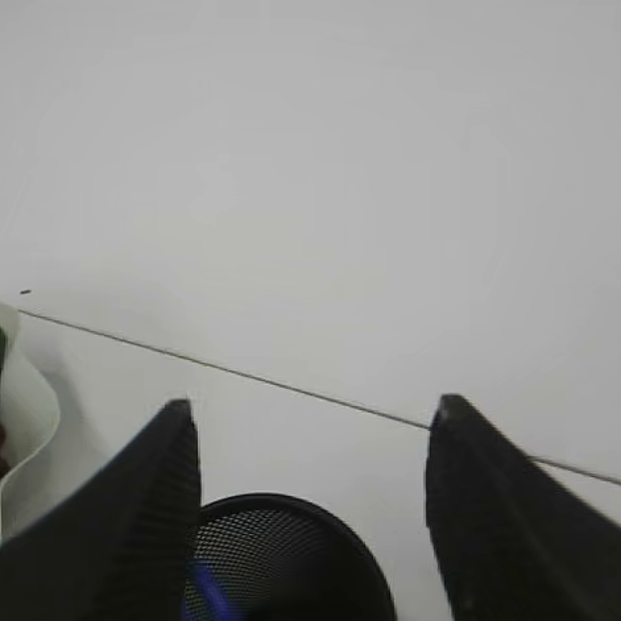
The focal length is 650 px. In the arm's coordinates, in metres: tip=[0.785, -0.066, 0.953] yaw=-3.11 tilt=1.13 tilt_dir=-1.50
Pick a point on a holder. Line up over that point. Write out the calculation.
Holder: at (286, 561)
Going straight down, the gripper lands at: (336, 566)
Offset right in the picture ≈ -0.017 m
Offset up in the picture ≈ 0.006 m
Picture right, in the arm's axes = (cos(yaw), sin(yaw)) = (cos(-3.11), sin(-3.11)) = (-1.000, -0.032)
Picture up, in the arm's axes = (-sin(yaw), cos(yaw)) = (0.032, -1.000)
Move = offset right × picture right + offset up × picture up = -0.017 × (-1.000, -0.032) + 0.006 × (0.032, -1.000) = (0.017, -0.005) m
New position = tip + move = (0.785, -0.066) + (0.017, -0.005) = (0.802, -0.071) m
Length of the move = √(0.017² + (-0.005)²) = 0.018 m
Lined up before moving (within 0.02 m)? 0.018 < 0.02, so yes
